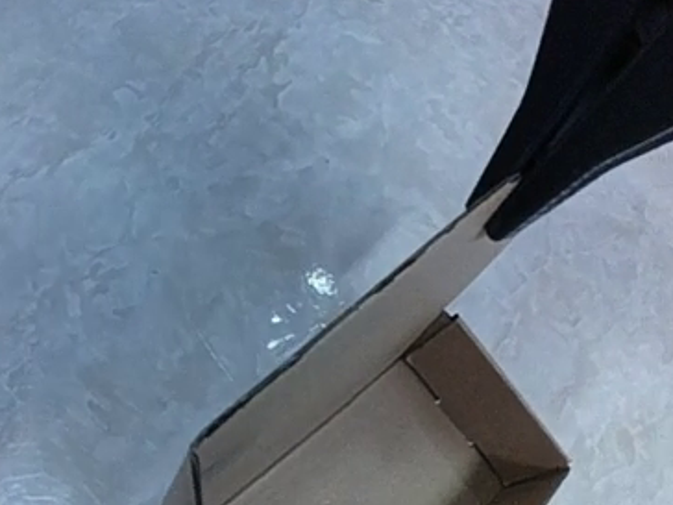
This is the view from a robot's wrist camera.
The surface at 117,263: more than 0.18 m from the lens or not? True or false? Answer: true
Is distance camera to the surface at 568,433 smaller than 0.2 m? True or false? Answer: false
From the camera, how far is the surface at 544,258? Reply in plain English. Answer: Along the camera's viewing axis, the surface at 544,258 is 0.414 m out.
